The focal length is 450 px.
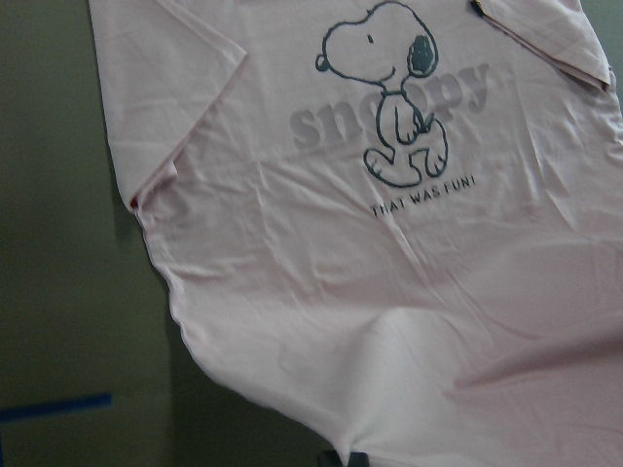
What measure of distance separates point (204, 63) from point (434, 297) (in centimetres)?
29.8

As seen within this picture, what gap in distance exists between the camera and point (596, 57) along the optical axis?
1.547ft

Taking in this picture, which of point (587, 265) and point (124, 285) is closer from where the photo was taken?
point (124, 285)

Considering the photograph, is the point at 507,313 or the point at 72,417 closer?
the point at 72,417

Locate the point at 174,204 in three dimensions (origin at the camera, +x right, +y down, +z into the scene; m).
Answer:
(-0.118, -0.027, 0.390)

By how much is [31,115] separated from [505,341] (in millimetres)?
462

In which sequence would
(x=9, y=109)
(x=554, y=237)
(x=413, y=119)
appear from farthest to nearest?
(x=554, y=237) > (x=413, y=119) > (x=9, y=109)

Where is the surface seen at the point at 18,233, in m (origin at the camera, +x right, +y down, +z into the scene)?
(-0.238, -0.003, 0.366)

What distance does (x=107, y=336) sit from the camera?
1.239ft

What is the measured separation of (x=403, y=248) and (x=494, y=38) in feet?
0.76

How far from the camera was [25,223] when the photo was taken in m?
0.37

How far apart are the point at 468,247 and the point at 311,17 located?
26.2 centimetres

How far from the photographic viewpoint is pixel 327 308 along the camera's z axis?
1.342 ft

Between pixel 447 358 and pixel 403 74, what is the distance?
0.872 ft

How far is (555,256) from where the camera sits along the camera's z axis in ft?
1.50

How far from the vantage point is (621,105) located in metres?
0.48

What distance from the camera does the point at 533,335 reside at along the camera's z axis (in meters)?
0.44

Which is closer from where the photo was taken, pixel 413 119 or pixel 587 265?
pixel 413 119

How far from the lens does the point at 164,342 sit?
1.267ft

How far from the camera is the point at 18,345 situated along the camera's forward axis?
36.5cm

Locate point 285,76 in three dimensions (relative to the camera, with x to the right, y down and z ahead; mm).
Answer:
(-24, -144, 408)

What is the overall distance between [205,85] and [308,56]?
0.314 feet

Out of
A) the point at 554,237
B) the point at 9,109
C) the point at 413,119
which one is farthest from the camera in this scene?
the point at 554,237
